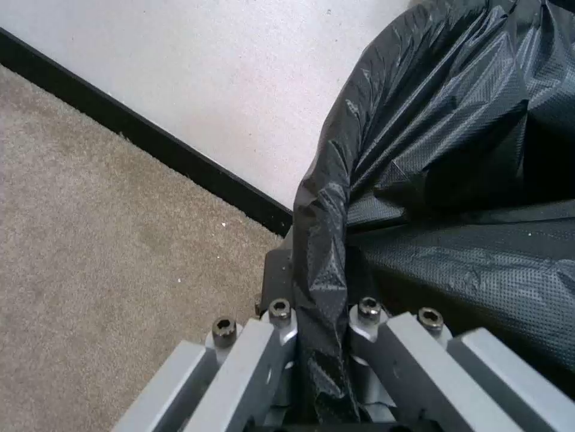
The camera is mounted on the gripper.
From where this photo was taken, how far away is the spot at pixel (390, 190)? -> 16.4 cm.
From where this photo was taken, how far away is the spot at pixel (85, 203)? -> 46.7 cm.
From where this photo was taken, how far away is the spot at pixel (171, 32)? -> 47.1 cm.
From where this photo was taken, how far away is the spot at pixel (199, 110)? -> 52.8 cm.
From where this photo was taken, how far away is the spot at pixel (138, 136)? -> 56.3 cm.
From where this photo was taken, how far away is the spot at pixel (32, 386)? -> 32.1 cm.
